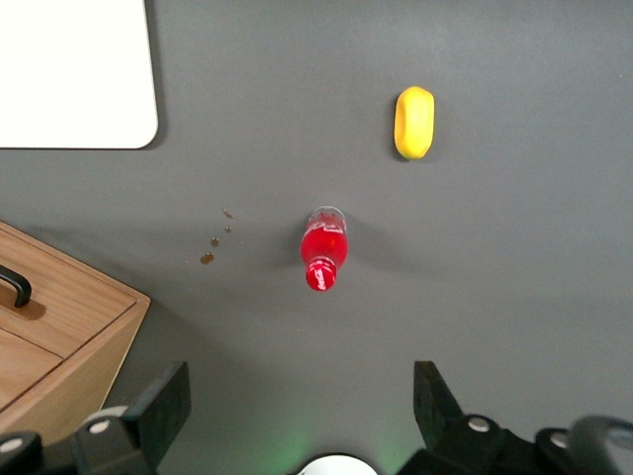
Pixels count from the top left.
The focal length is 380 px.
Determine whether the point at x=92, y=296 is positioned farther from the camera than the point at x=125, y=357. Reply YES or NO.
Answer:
NO
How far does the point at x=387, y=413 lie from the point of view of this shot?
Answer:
0.608 m
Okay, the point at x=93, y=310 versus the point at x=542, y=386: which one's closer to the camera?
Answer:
the point at x=93, y=310
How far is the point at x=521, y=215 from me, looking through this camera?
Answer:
0.509 m
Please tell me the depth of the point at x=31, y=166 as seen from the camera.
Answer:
0.513 m
